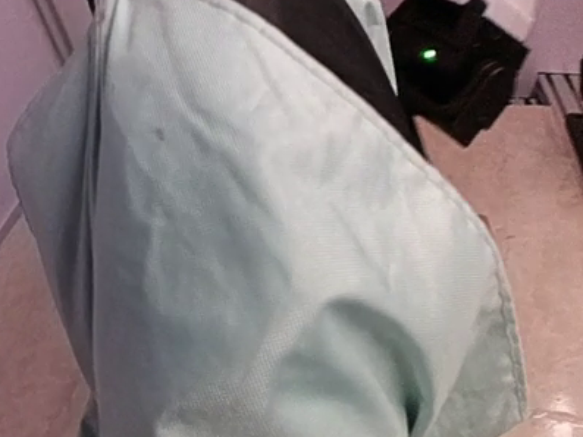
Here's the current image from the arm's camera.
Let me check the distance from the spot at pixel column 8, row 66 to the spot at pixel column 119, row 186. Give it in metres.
0.756 m.
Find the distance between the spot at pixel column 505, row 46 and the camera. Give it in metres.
0.261 m.
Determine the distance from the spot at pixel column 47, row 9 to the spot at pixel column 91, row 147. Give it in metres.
0.828 m.
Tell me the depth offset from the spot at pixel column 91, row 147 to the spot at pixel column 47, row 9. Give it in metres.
0.667 m.
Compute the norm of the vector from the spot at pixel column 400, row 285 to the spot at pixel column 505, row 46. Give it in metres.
0.248 m.
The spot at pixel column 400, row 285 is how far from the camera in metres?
0.062 m.
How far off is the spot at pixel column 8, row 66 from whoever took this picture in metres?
0.663 m.
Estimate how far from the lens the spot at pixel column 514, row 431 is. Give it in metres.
0.349 m.
